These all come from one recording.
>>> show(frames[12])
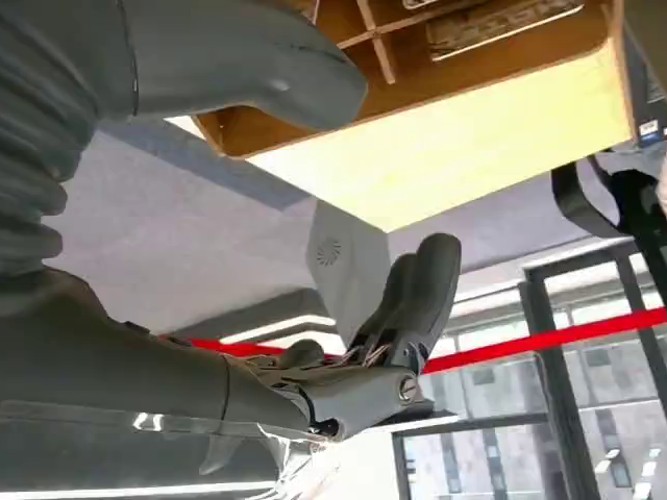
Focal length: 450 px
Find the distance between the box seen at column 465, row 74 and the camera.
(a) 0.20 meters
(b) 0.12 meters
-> a
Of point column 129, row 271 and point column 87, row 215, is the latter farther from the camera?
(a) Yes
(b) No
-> b
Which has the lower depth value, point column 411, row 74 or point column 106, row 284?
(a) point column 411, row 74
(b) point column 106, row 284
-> a
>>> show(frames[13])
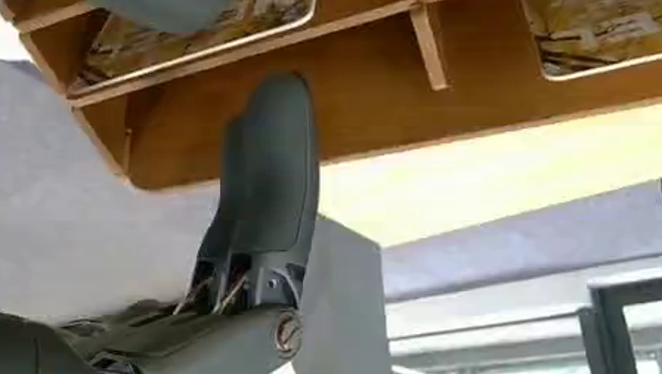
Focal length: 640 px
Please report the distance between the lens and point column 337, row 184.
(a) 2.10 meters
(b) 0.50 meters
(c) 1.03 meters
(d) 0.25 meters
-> b
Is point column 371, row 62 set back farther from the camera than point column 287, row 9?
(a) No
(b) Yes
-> b
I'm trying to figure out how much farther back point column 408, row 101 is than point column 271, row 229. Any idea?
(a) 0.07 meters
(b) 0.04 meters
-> b
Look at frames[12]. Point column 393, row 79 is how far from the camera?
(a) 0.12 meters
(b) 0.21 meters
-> b
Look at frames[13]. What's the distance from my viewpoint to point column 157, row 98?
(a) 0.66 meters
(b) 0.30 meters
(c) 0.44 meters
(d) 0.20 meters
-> d
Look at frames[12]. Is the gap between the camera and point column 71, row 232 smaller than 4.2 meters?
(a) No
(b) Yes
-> b
